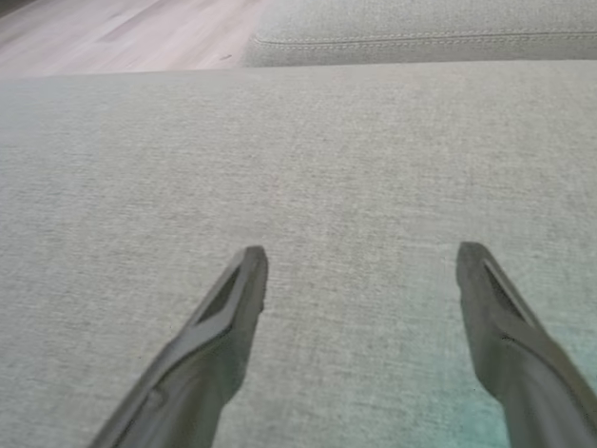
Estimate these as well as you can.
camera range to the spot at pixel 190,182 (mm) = 200
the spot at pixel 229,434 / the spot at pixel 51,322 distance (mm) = 74
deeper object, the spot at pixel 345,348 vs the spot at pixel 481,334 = spot at pixel 345,348
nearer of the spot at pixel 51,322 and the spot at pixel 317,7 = spot at pixel 51,322
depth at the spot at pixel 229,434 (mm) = 116
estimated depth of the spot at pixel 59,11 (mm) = 2097
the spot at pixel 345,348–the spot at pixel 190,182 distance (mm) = 107
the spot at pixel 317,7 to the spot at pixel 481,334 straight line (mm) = 462
